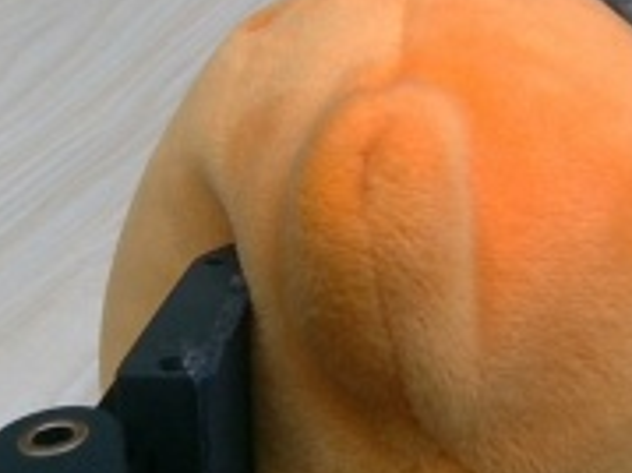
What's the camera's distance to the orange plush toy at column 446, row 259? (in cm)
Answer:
7.3 cm
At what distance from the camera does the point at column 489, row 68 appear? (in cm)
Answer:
7.9 cm
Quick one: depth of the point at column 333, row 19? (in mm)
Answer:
88 mm
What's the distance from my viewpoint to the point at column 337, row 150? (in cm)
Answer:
7.6 cm
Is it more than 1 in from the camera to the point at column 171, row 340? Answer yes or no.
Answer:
Yes
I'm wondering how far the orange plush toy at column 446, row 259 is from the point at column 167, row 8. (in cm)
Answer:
34.1 cm
